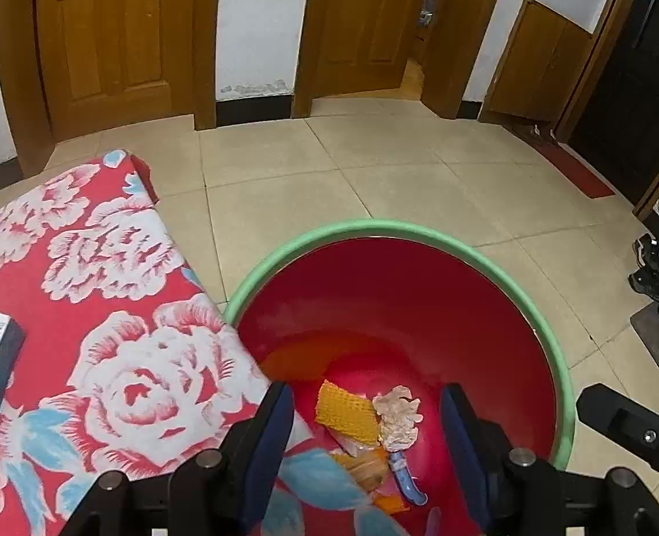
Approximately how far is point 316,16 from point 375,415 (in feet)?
4.974

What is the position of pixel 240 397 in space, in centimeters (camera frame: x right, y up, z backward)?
(-4.3, -5.9, -15.4)

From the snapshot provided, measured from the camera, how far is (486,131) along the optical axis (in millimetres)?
1876

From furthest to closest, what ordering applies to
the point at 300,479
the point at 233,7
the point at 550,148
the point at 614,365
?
the point at 550,148
the point at 233,7
the point at 614,365
the point at 300,479

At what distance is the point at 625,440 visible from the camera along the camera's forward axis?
0.090 metres

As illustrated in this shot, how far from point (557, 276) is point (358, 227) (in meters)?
1.108

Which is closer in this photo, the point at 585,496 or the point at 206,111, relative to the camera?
the point at 585,496

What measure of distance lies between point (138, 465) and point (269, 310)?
155 mm

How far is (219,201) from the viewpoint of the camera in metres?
1.125

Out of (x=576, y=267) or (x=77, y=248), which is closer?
(x=77, y=248)

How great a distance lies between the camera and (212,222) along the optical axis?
41.55 inches

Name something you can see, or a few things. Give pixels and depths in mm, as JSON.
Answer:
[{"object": "blue-white tube", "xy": [410, 483], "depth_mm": 343}, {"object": "crumpled tissue", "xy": [399, 416], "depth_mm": 387}, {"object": "red floral cloth", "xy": [87, 356], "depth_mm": 156}]

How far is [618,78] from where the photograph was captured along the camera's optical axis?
1.544 m

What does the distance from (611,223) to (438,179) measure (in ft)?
3.383

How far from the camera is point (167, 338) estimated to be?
6.73 inches

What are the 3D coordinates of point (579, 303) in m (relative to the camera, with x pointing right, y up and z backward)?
(0.851, -0.107, -0.992)

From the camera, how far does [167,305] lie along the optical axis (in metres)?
0.185

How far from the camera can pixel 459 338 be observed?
0.313 m
